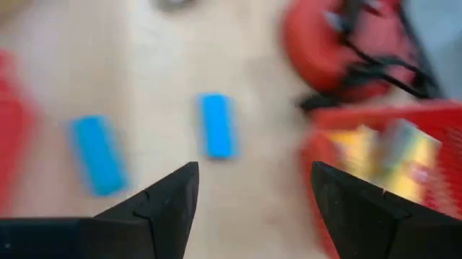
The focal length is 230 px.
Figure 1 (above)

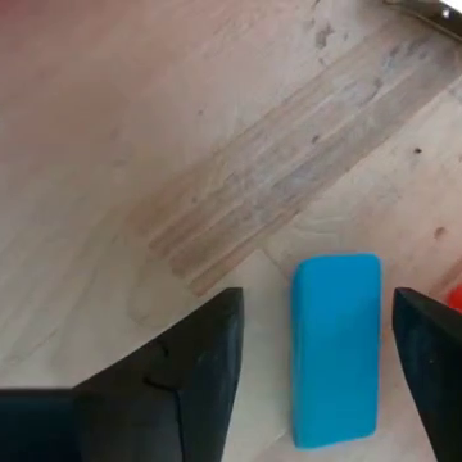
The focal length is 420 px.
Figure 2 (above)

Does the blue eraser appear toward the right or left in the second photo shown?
right
